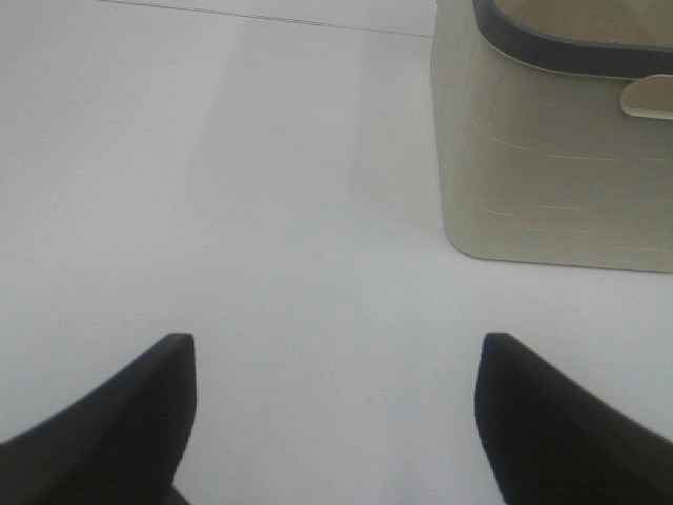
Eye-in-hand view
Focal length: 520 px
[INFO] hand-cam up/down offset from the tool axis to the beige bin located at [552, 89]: up by 42 mm
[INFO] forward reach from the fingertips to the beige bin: 197 mm
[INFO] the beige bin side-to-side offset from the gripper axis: right by 123 mm
